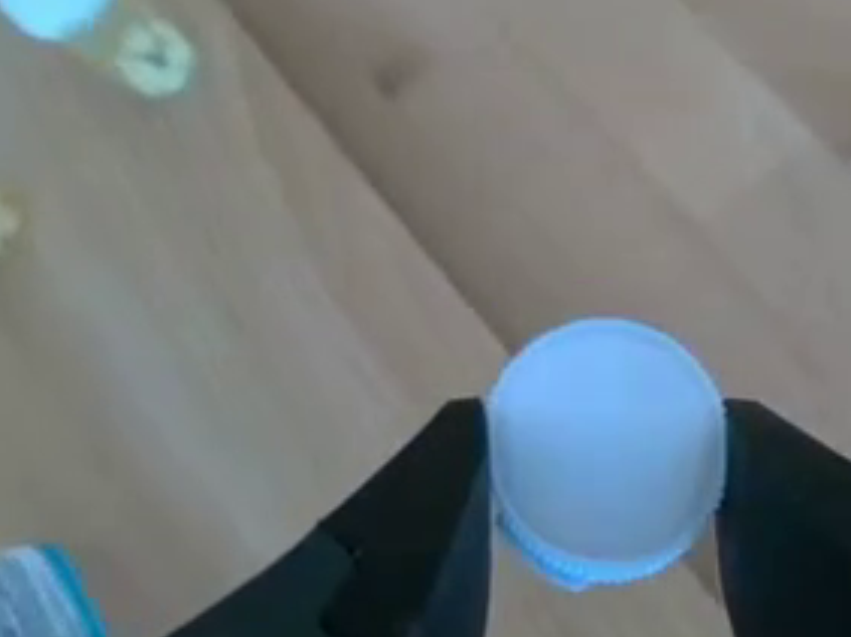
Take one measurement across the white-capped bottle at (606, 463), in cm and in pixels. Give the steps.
True size ≈ 2.7 cm
Opposite edges: (606, 318), (606, 584)
Size in pixels = 584 - 318 = 266 px
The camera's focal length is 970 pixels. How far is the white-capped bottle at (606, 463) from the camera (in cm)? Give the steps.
Distance = focal length * true size / size in pixels = 970 * 2.7 / 266 = 9.8 cm
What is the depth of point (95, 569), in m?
0.256
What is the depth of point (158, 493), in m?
0.258
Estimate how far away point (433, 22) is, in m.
0.323
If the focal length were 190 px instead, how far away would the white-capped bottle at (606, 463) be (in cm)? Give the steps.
Distance = focal length * true size / size in pixels = 190 * 2.7 / 266 = 1.9 cm
